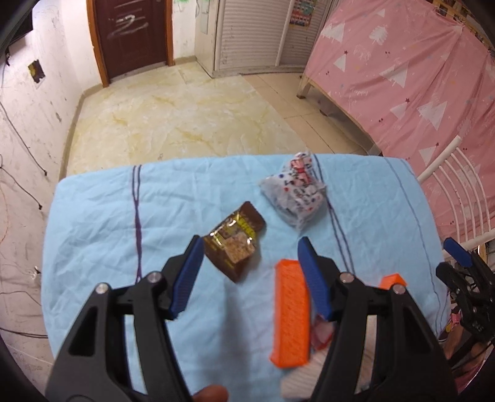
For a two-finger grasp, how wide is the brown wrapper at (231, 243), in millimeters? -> 39 millimeters
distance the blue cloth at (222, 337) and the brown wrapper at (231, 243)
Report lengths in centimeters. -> 8.2 centimeters
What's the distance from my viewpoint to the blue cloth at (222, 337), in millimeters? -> 123 millimeters
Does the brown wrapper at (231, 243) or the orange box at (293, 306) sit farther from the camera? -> The brown wrapper
